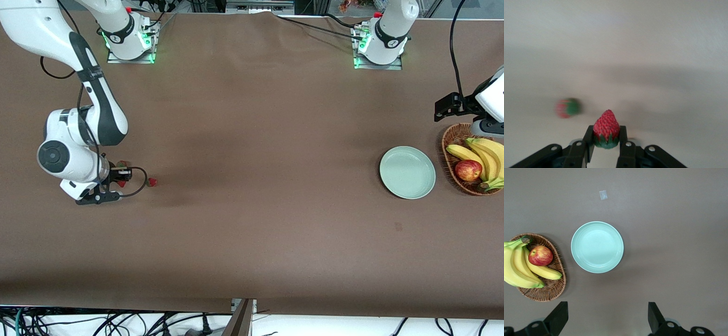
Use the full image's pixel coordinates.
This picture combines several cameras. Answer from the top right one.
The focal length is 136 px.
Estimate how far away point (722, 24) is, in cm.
19.2
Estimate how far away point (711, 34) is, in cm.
19.6
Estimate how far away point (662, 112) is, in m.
0.232
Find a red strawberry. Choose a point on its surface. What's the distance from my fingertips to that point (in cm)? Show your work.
Where the fingertips would meet: at (607, 133), depth ≈ 16.4 cm
Red strawberry: at (606, 129), depth ≈ 14.0 cm
Ahead = object depth - fingertip depth = 14.0 - 16.4 = -2.4 cm
Right of the fingertips ≈ 0.0 cm
Down from the fingertips ≈ -1.4 cm
Straight-line distance = √(ahead² + right² + down²) = √((-2.4)² + 0.0² + (-1.4)²) = 2.8 cm
